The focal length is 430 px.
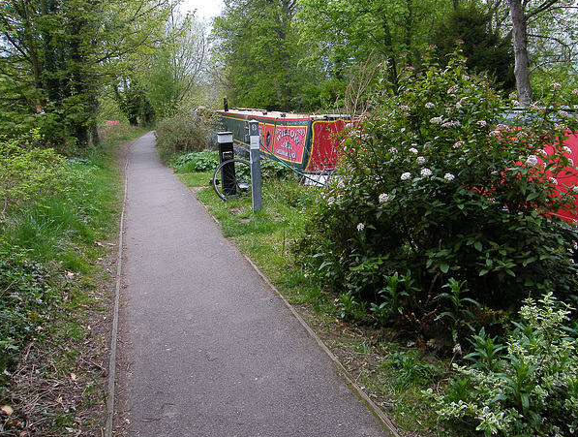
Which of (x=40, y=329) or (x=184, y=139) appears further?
(x=184, y=139)

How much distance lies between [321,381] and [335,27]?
18871mm

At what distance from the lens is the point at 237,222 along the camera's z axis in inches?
302

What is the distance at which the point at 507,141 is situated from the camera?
3494 mm

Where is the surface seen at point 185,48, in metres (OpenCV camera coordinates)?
(-7.66, -12.54, 31.72)

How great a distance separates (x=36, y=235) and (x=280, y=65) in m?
27.4

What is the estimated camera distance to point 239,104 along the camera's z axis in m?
33.7

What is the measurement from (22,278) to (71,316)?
0.57 meters

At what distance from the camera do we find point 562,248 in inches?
130

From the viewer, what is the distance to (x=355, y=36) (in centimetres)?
1835

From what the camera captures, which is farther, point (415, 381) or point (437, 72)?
point (437, 72)

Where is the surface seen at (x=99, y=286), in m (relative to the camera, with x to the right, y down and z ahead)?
(-2.26, 0.81, 5.14)

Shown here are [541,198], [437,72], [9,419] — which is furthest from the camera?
[437,72]

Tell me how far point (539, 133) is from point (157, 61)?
94.8ft

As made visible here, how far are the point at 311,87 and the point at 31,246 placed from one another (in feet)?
82.0

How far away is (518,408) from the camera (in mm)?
2598

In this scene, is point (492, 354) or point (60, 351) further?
point (60, 351)

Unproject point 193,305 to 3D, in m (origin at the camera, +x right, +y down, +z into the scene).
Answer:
(-1.02, 0.92, 4.57)

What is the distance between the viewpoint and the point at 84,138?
17487 millimetres

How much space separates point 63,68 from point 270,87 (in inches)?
685

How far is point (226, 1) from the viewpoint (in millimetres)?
28499

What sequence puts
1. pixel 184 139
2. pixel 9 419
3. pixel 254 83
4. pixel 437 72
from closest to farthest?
1. pixel 9 419
2. pixel 437 72
3. pixel 184 139
4. pixel 254 83

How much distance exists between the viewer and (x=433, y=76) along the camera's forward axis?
382cm
